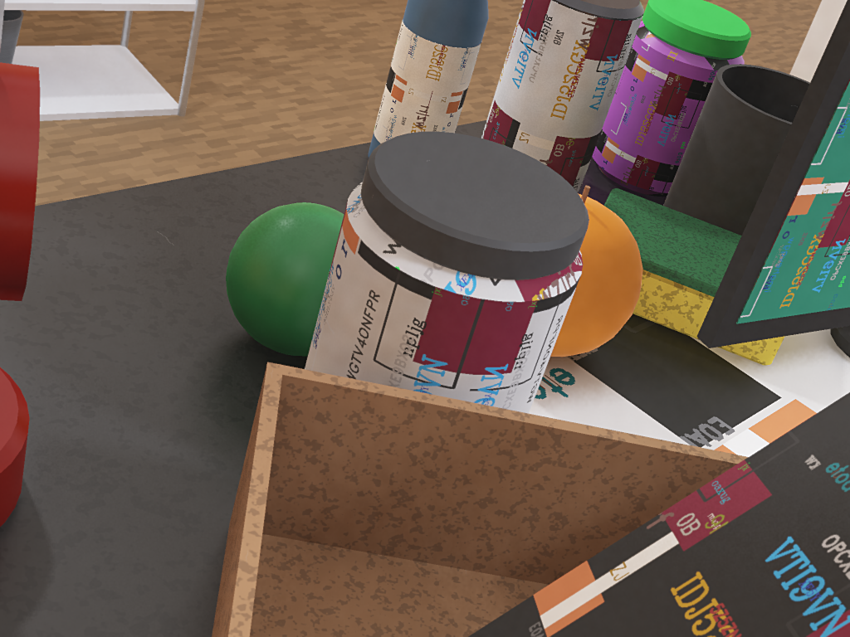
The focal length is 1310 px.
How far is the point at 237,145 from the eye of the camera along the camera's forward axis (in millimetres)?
2050

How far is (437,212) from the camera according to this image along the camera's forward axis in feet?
1.437

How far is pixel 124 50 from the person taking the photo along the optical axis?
7.245 feet

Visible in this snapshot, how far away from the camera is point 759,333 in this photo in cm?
52.5

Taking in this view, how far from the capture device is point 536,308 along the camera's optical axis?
450 mm

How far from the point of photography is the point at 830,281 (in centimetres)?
52.9

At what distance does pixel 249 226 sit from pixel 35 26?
1823mm

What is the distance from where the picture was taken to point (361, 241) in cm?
45.1

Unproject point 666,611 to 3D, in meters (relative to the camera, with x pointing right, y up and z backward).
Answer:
(0.062, -0.075, -0.333)

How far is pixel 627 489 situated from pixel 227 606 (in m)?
0.162

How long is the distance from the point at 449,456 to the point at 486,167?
10.6cm

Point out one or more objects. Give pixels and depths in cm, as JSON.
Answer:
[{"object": "ball", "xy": [283, 274], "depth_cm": 53.6}]

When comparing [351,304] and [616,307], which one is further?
[616,307]

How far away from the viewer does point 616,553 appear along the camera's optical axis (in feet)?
1.212

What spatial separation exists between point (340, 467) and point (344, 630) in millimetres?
56

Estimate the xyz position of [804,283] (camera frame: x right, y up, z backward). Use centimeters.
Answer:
(15.1, 1.4, -52.0)

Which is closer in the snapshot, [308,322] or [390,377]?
[390,377]

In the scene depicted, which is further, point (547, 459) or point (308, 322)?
point (308, 322)
